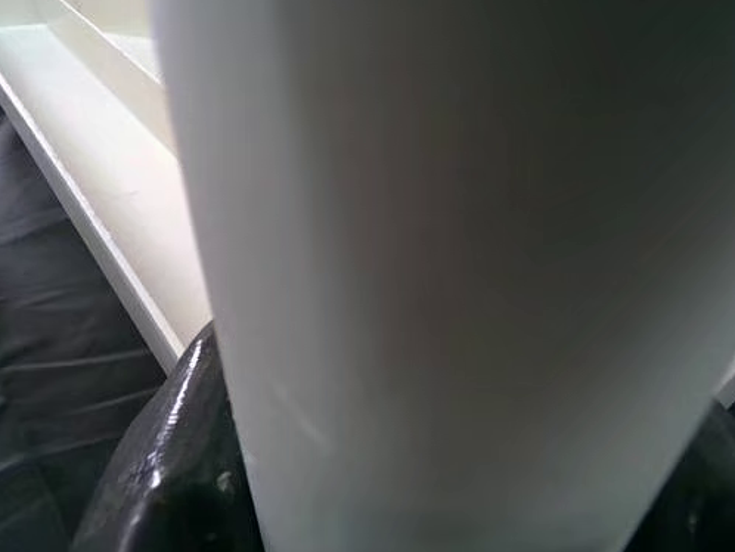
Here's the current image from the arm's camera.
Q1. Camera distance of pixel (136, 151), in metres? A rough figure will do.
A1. About 0.23 m

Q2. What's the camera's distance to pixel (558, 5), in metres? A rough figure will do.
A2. About 0.04 m

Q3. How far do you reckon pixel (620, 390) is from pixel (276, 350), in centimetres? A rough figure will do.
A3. About 3 cm

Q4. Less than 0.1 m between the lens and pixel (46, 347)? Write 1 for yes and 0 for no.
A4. 0

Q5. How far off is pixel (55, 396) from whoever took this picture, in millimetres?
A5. About 168 mm

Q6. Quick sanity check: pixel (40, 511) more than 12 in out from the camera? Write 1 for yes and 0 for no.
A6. 0

